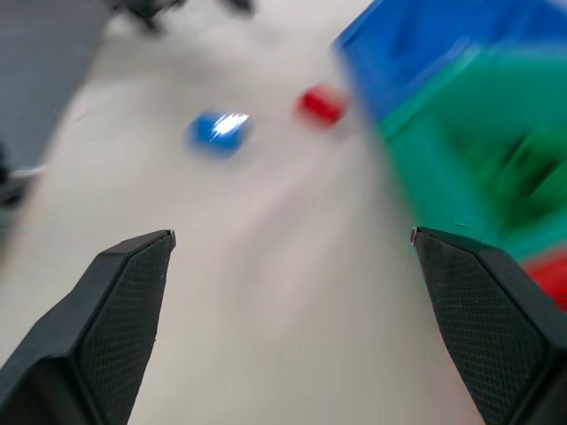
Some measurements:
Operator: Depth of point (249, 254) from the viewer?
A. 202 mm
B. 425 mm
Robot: A
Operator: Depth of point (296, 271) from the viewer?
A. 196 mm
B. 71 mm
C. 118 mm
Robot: A
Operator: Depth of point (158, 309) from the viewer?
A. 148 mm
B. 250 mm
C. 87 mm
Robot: C
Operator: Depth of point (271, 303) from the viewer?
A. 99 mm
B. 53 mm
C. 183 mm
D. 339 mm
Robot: C
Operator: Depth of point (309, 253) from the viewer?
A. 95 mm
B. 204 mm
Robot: B
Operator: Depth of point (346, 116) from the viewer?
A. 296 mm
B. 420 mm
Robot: A
